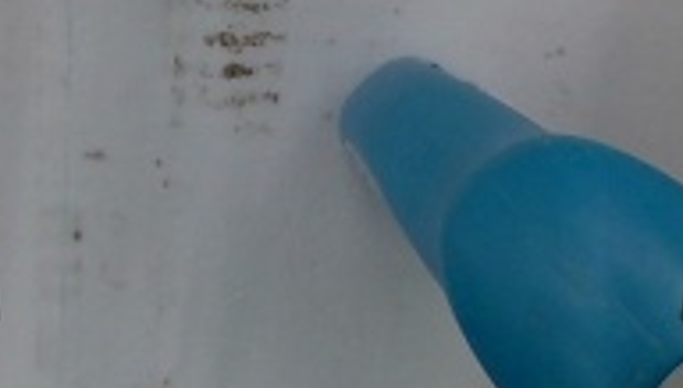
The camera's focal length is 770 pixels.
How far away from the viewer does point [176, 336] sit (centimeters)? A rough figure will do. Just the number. 30
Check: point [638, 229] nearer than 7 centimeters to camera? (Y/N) N
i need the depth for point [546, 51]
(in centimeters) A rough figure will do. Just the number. 29
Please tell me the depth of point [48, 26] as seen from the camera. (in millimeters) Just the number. 263
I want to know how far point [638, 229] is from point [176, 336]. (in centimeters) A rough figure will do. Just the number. 21
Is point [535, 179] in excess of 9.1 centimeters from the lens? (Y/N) Y
